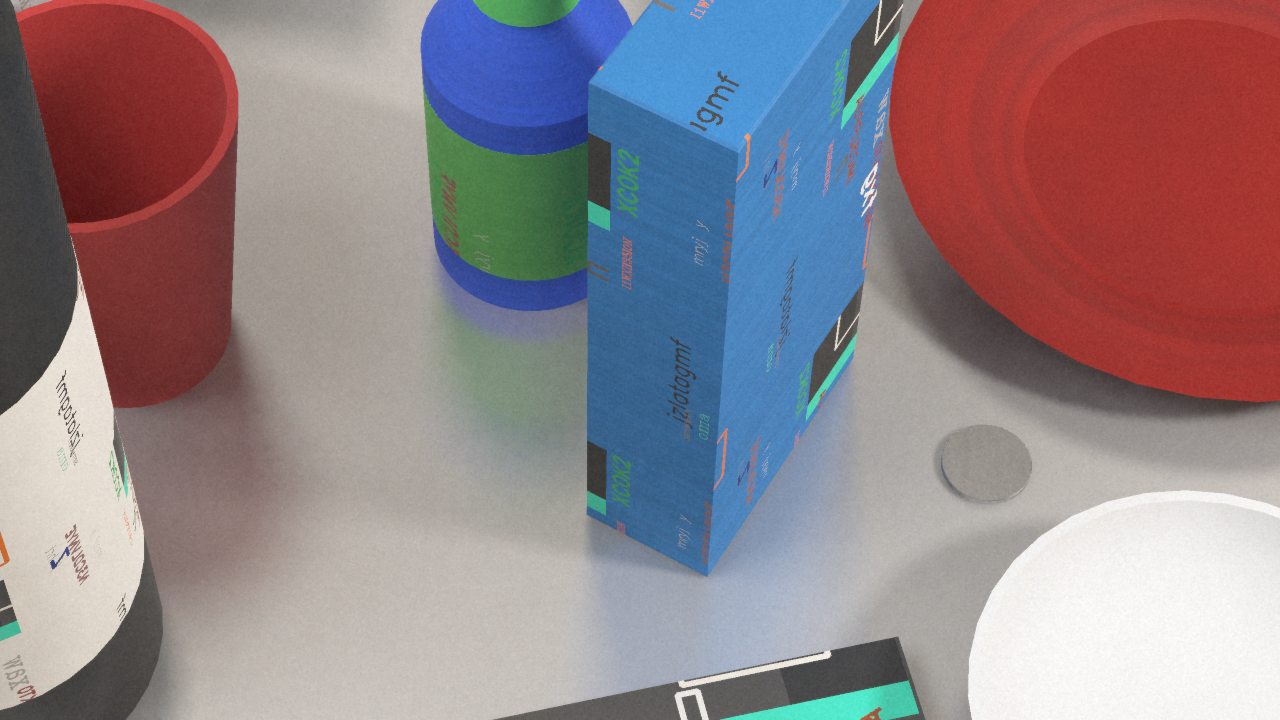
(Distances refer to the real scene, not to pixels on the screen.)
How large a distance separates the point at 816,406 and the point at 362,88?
6.92 inches

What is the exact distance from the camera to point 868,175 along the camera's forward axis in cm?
72.7

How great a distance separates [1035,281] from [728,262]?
0.18 meters

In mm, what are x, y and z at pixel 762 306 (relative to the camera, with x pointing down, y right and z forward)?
(-13, 30, 691)

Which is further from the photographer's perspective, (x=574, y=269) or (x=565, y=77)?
(x=574, y=269)

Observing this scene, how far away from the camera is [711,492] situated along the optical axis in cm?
73.1

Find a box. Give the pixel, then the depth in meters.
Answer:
[725, 251], 0.645 meters

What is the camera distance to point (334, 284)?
819mm

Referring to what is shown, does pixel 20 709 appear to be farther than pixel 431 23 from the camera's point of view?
No

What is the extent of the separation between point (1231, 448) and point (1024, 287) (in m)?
0.07

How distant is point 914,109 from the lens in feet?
2.74

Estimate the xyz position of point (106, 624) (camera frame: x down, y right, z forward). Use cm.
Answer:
(6.5, -13.1, 70.2)

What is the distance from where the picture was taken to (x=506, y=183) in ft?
2.51

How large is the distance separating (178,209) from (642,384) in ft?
0.41

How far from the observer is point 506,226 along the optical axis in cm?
78.2

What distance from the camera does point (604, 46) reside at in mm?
749

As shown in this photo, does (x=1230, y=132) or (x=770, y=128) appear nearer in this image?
(x=770, y=128)

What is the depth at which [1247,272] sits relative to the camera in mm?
822
